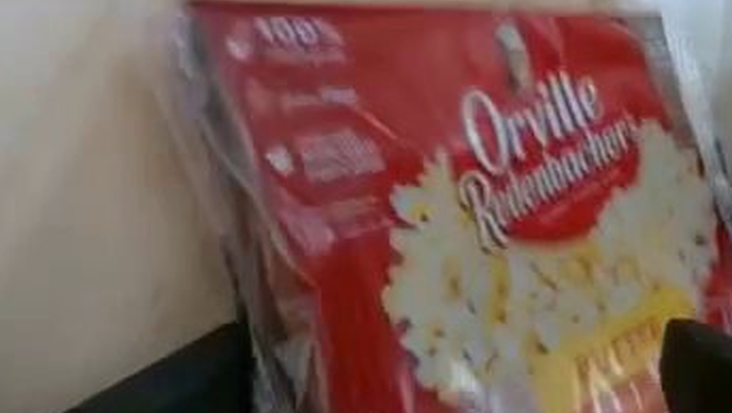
Between the point at (722, 207) and the point at (30, 92), the one that lies farther from the camera is the point at (722, 207).
In the comparison between the point at (437, 162) and the point at (173, 345), the closer to the camera is the point at (173, 345).
The camera is separated from the point at (169, 73) by 10.7 cm.
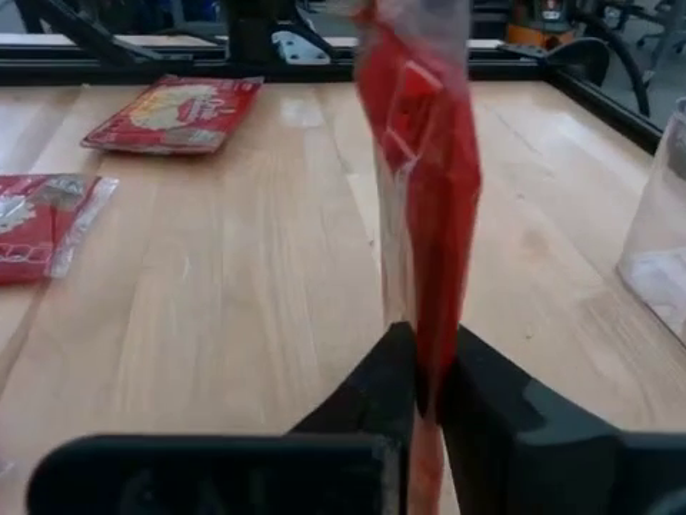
Between the point at (23, 283) and the point at (309, 362), the one that lies farther from the camera is the point at (23, 283).
In the comparison between the point at (465, 315) and the point at (460, 475), the closer to the camera is the point at (460, 475).
The camera is separated from the point at (480, 283) by 27.7 cm.
